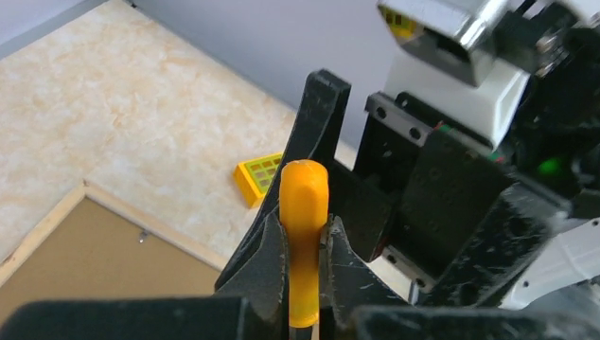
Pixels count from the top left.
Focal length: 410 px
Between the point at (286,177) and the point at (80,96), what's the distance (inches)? 22.8
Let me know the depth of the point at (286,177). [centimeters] 13.1
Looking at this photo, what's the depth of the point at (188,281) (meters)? 0.512
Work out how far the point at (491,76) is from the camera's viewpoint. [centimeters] 16.3
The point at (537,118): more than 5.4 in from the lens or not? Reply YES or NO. YES
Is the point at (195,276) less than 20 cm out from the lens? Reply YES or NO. NO
